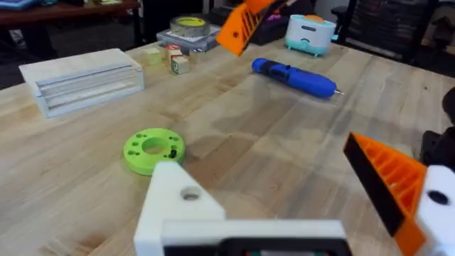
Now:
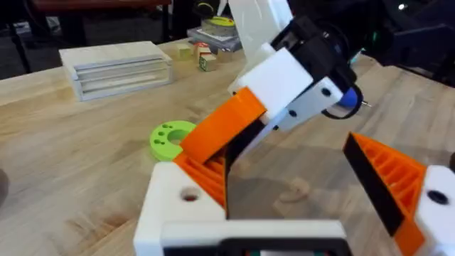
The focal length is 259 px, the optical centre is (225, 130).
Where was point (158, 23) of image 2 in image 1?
[129, 28]
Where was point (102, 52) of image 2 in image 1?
[65, 65]
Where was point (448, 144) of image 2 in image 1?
[420, 123]
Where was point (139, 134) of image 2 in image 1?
[112, 147]
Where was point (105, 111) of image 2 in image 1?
[74, 126]
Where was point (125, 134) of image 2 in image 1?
[97, 148]
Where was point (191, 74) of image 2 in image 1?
[163, 78]
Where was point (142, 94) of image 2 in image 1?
[113, 104]
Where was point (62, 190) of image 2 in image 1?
[32, 216]
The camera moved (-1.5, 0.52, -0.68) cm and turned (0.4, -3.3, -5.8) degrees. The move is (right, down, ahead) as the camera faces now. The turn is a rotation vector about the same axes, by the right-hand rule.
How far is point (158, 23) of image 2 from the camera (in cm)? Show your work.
In image 1: (129, 28)
Lens distortion: small
Corrected for the turn = (129, 28) rotated by (-0.4, 3.3, 5.8) degrees = (156, 24)
Parallax in x = 156 - 158 = -2 px, too small to triangulate
Depth by eye ≈ 338.8 cm
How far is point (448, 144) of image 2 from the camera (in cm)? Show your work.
In image 1: (420, 123)
Lens distortion: small
Corrected for the turn = (420, 123) rotated by (-0.4, 3.3, 5.8) degrees = (444, 146)
Parallax in x = 444 - 448 = -4 px, too small to triangulate
Depth by eye ≈ 51.9 cm
